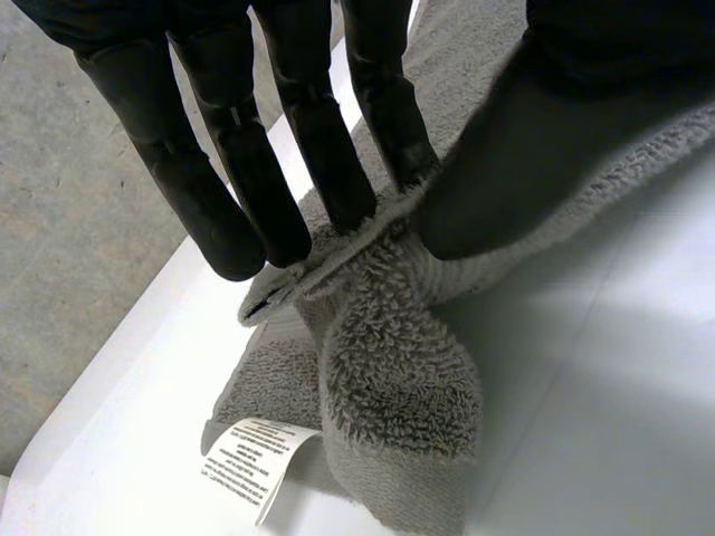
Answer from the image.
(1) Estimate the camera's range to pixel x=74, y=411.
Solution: about 0.467 m
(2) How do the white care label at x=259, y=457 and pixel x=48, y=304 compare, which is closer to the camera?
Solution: the white care label at x=259, y=457
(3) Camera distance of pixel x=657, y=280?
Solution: about 0.128 m
